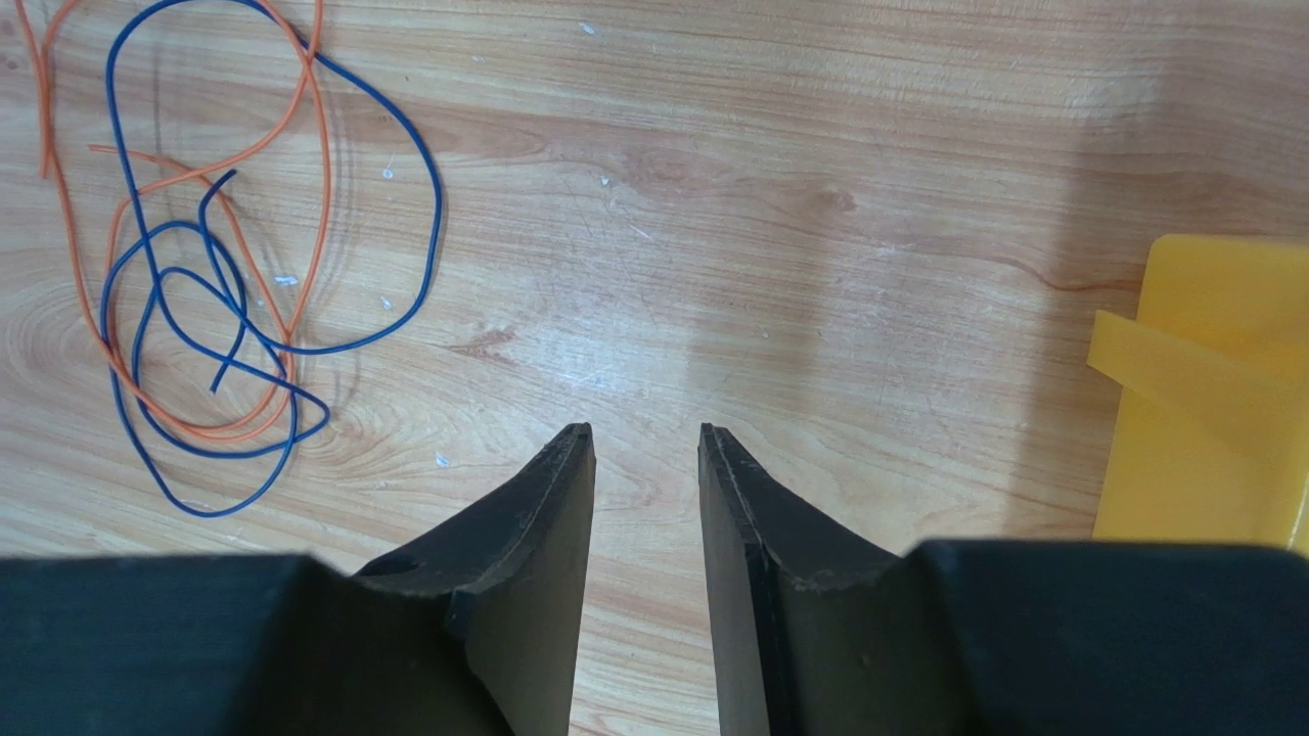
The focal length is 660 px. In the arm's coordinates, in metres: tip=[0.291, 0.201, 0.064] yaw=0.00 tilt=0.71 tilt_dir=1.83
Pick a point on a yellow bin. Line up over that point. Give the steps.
Yellow bin: pixel (1213, 400)
Where the gripper would land: (681, 391)
Error right in the picture: about 0.105 m
Error up in the picture: about 0.017 m
Picture right, in the arm's axes = (cos(yaw), sin(yaw)) = (cos(0.00), sin(0.00)) = (1.000, 0.000)
Picture up, in the arm's axes = (-sin(yaw), cos(yaw)) = (0.000, 1.000)
Move = error right * picture right + error up * picture up = 0.105 * (1.000, 0.000) + 0.017 * (0.000, 1.000) = (0.105, 0.017) m
New position = tip + move = (0.291, 0.201) + (0.105, 0.017) = (0.396, 0.218) m
Distance to move = sqrt(0.105^2 + 0.017^2) = 0.106 m
Lined up to begin with (within 0.02 m)? 0.106 >= 0.02, so no
